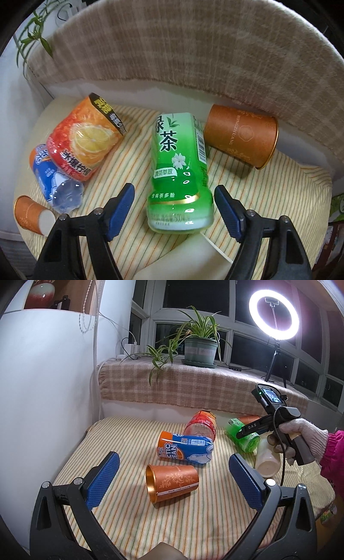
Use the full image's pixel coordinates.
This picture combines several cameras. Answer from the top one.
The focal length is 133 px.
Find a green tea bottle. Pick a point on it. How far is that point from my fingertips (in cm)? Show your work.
Where the fingertips would meet: at (174, 185), depth ≈ 12.9 cm
Green tea bottle: at (178, 170), depth ≈ 11.1 cm
Ahead = object depth − fingertip depth = 11.1 − 12.9 = -1.8 cm
Right of the fingertips ≈ 0.4 cm
Down from the fingertips ≈ -1.9 cm
Straight-line distance = √(ahead² + right² + down²) = √((-1.8)² + 0.4² + (-1.9)²) = 2.6 cm
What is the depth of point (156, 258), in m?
0.126
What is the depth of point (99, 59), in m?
0.138
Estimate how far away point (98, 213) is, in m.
0.069
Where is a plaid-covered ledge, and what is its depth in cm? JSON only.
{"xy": [193, 54], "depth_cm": 10.6}
